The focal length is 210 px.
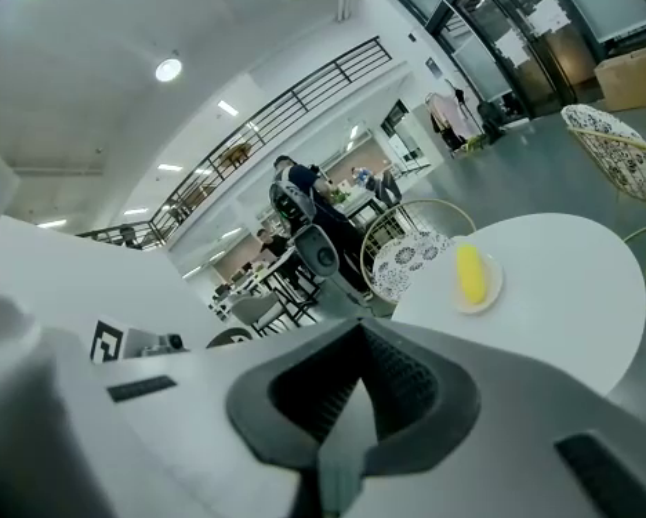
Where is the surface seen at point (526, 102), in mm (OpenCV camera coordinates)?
(3300, -2483, 1801)

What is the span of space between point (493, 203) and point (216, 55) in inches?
206.78

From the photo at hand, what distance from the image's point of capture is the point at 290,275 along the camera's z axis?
323.2 cm

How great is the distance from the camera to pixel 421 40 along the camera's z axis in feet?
8.146

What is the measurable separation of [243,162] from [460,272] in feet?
16.824

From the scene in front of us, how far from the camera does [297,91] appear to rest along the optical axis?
12.931 ft

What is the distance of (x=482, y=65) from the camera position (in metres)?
2.023

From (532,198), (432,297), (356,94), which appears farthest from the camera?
(356,94)

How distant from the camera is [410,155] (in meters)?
5.183

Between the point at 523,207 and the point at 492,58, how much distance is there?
307.2cm

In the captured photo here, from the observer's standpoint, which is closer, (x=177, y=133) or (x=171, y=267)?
(x=171, y=267)

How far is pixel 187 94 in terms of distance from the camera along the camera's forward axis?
3266 mm

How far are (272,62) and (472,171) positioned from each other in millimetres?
4832

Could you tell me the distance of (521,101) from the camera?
1.843 meters

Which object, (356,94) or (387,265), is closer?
(387,265)

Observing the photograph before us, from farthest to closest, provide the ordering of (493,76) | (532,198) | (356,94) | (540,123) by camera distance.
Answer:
(356,94), (493,76), (540,123), (532,198)

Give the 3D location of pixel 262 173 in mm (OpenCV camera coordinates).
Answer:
(-1419, -1892, 4499)

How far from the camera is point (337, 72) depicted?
3739 mm

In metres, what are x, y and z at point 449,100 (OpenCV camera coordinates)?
(2.389, -3.065, 2.835)

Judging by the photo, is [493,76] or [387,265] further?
[493,76]

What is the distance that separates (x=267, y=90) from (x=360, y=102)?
2248mm

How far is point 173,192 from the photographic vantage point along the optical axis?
4864mm

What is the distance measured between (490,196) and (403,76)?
4.129m
